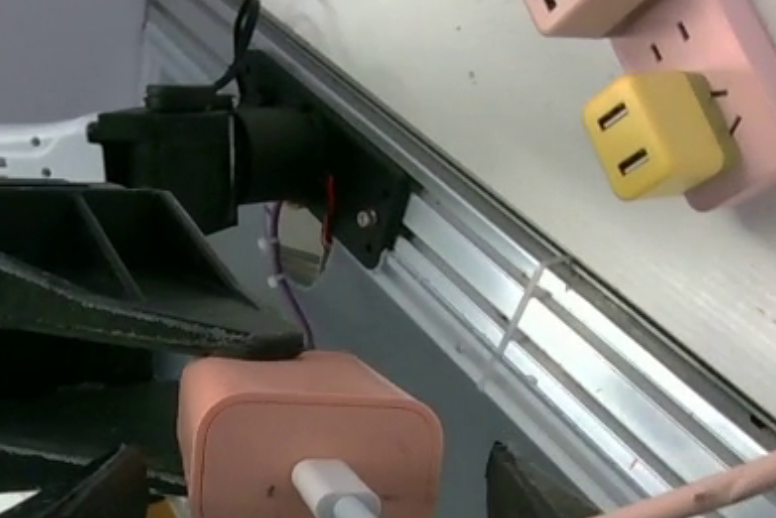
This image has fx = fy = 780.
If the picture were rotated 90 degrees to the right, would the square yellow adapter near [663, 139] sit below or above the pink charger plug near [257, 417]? below
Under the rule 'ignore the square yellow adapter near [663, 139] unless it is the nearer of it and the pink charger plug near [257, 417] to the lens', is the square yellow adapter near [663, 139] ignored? yes
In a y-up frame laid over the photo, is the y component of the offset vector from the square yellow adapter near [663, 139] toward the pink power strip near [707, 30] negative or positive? positive
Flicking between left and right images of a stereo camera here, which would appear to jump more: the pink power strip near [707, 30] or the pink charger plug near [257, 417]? the pink charger plug
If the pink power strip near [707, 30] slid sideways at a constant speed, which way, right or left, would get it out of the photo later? left
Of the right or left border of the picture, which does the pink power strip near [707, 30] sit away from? left
